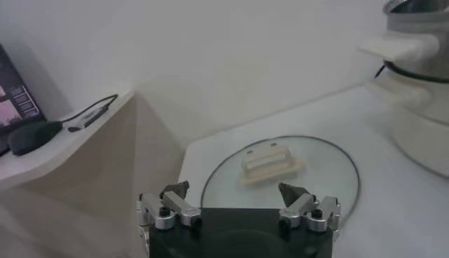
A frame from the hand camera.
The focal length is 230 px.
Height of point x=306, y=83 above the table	5.1 cm
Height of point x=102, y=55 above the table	29.6 cm
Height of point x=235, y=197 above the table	0.0 cm
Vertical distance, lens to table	29.8 cm
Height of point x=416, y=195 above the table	0.0 cm
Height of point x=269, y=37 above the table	19.2 cm
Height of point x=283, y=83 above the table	7.1 cm
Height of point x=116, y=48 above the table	29.8 cm
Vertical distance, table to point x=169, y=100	13.2 cm
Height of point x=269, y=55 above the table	15.3 cm
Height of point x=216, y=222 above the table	20.0 cm
